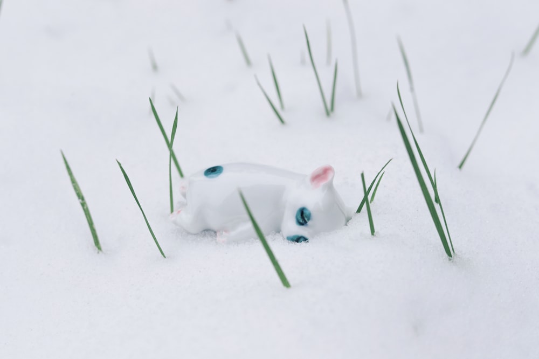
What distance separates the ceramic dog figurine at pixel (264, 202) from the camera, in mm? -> 332 millimetres
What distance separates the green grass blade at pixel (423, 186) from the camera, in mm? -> 301 millimetres
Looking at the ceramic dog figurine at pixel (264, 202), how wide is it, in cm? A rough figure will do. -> 3 centimetres
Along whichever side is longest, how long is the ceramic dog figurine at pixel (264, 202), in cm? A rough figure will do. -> 7 centimetres
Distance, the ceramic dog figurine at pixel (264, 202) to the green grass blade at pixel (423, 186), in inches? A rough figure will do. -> 3 inches
